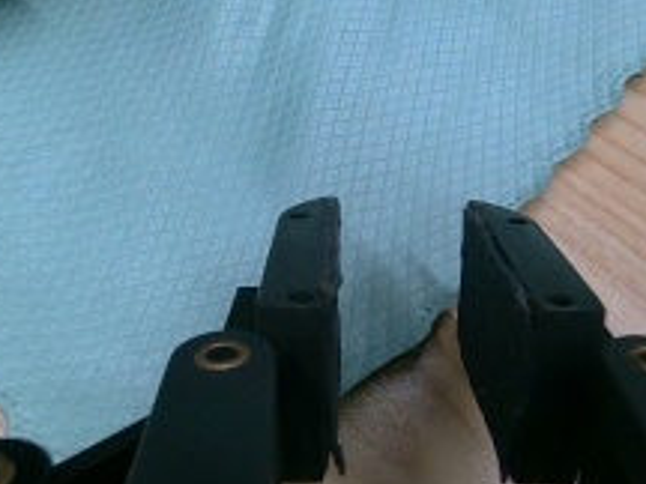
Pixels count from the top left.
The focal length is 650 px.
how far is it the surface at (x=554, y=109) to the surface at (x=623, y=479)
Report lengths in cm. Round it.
9 cm
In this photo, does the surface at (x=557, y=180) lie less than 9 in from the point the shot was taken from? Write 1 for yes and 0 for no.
1
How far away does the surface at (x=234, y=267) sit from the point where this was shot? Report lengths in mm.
102 mm
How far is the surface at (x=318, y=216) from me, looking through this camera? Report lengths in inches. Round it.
4 in
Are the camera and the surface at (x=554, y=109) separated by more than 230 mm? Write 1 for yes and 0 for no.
0
